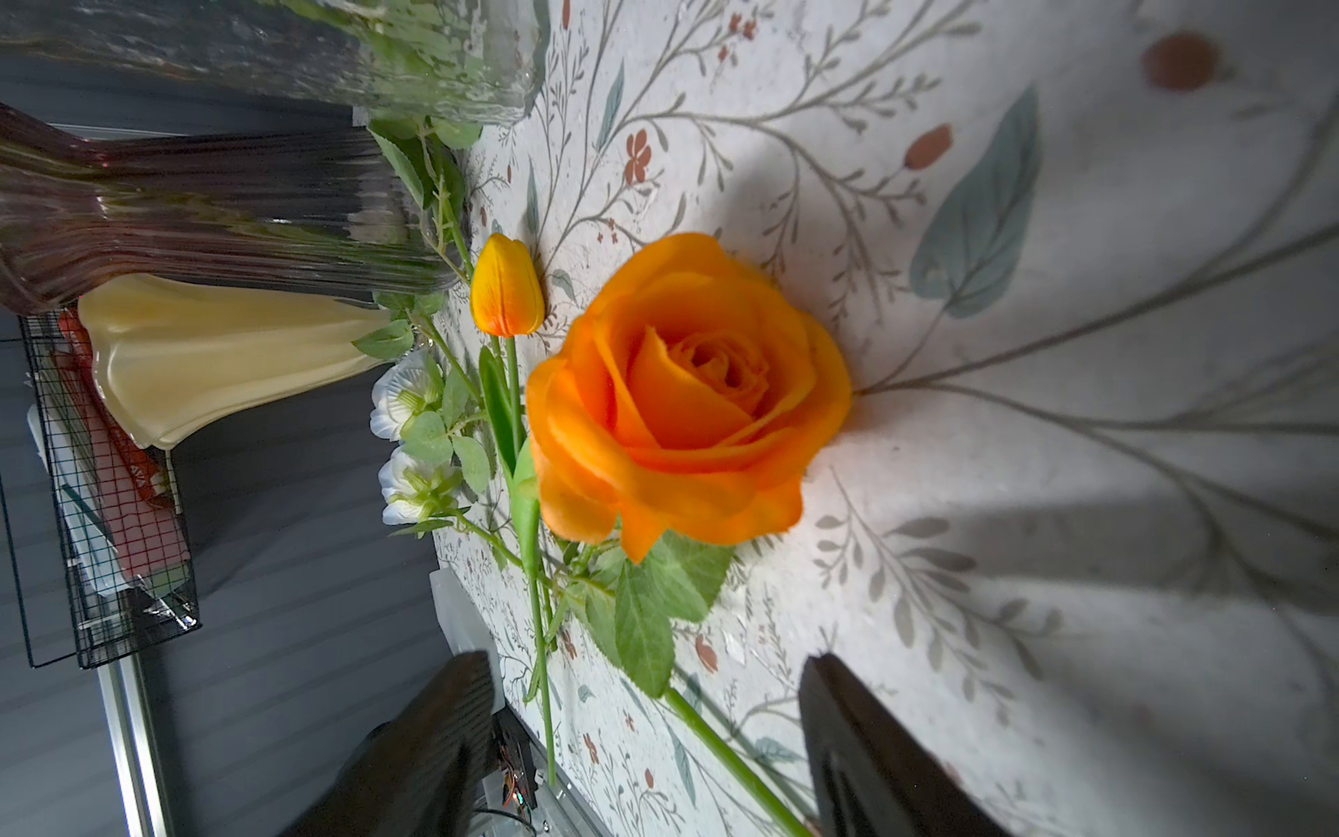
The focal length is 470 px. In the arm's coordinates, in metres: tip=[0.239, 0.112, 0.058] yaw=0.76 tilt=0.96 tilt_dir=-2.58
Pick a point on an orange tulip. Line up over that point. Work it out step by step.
Orange tulip: at (504, 291)
Going straight down, the gripper lands at: (819, 577)
Offset right in the image ≈ -0.161 m
Offset up in the image ≈ 0.060 m
Image right, in the arm's axes = (cos(yaw), sin(yaw)) = (cos(0.76), sin(0.76)) = (0.725, 0.689)
Image up, in the arm's axes = (-sin(yaw), cos(yaw)) = (-0.689, 0.725)
Move = offset right * image right + offset up * image up = -0.161 * (0.725, 0.689) + 0.060 * (-0.689, 0.725) = (-0.158, -0.067) m
Goal = tip + move = (0.239, 0.112) + (-0.158, -0.067) = (0.081, 0.045) m
Length of the move = sqrt((-0.158)^2 + (-0.067)^2) = 0.172 m
Lined up to begin with (within 0.02 m)? 0.172 >= 0.02, so no
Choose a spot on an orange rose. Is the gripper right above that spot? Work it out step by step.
Orange rose: at (690, 399)
Going straight down, the gripper lands at: (819, 577)
Offset right in the image ≈ -0.006 m
Offset up in the image ≈ 0.051 m
Image right, in the arm's axes = (cos(yaw), sin(yaw)) = (cos(0.76), sin(0.76)) = (0.725, 0.689)
Image up, in the arm's axes = (-sin(yaw), cos(yaw)) = (-0.689, 0.725)
Move = offset right * image right + offset up * image up = -0.006 * (0.725, 0.689) + 0.051 * (-0.689, 0.725) = (-0.039, 0.033) m
Goal = tip + move = (0.239, 0.112) + (-0.039, 0.033) = (0.200, 0.145) m
Length of the move = sqrt((-0.039)^2 + 0.033^2) = 0.051 m
Lined up (within 0.02 m)? 0.051 >= 0.02, so no
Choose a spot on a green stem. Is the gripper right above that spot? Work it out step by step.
Green stem: at (746, 777)
Going straight down, the gripper lands at: (819, 577)
Offset right in the image ≈ -0.016 m
Offset up in the image ≈ -0.082 m
Image right, in the arm's axes = (cos(yaw), sin(yaw)) = (cos(0.76), sin(0.76)) = (0.725, 0.689)
Image up, in the arm's axes = (-sin(yaw), cos(yaw)) = (-0.689, 0.725)
Move = offset right * image right + offset up * image up = -0.016 * (0.725, 0.689) + (-0.082) * (-0.689, 0.725) = (0.045, -0.070) m
Goal = tip + move = (0.239, 0.112) + (0.045, -0.070) = (0.284, 0.042) m
Length of the move = sqrt(0.045^2 + (-0.070)^2) = 0.083 m
Lined up (within 0.02 m)? 0.083 >= 0.02, so no
